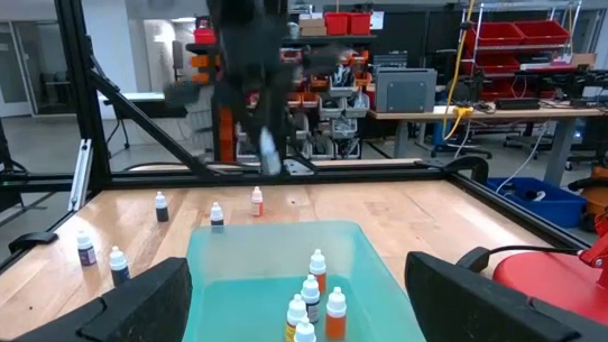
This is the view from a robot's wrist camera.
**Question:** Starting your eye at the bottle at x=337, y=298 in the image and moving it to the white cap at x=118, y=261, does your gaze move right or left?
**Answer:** Left

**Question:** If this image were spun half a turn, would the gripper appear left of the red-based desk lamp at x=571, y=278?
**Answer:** No

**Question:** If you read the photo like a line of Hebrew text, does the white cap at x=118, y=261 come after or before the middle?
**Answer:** After

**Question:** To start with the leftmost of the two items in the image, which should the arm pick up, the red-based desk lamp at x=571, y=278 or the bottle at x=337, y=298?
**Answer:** The bottle

